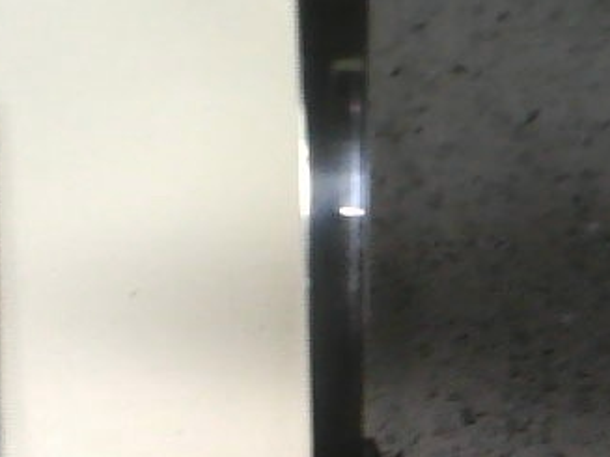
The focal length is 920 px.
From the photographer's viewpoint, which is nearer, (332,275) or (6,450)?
(332,275)

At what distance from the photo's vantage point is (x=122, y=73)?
0.228 metres

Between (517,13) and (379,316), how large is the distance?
0.269ft

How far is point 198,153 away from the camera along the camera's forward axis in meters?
0.227

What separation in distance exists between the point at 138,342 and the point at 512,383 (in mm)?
94

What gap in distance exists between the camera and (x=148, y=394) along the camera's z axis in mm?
226

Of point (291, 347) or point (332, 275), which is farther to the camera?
point (291, 347)

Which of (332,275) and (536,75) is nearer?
(332,275)

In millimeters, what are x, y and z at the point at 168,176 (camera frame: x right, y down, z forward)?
(-33, -13, 227)

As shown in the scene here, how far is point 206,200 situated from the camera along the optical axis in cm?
22.7

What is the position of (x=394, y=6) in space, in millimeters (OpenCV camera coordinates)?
(22, -55, 231)

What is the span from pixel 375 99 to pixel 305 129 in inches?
5.37

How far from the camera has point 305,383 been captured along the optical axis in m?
0.225

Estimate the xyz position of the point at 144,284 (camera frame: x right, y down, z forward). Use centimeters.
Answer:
(-3.9, 1.4, 22.7)

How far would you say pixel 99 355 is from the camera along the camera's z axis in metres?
0.226

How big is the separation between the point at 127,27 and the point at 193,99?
2.3cm

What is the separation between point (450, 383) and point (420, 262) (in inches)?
1.24

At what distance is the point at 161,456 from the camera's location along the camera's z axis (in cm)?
22.6

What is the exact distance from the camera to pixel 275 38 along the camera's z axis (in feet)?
0.745

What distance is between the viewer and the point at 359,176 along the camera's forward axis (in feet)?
0.323
